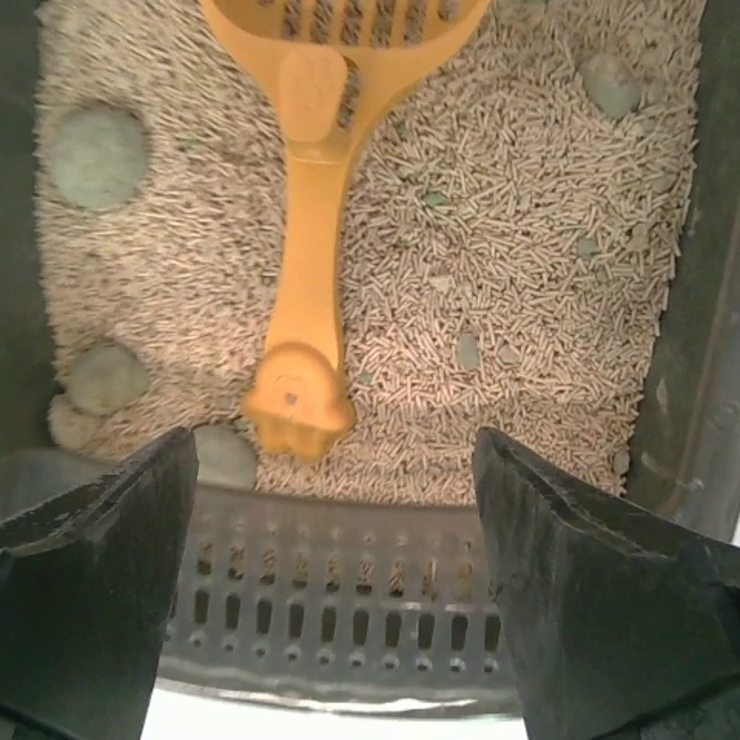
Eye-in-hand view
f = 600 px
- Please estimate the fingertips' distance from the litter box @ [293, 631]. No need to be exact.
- 8 centimeters
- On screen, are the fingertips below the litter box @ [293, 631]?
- no
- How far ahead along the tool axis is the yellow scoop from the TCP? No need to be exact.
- 10 centimeters
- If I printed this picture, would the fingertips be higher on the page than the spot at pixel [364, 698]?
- yes
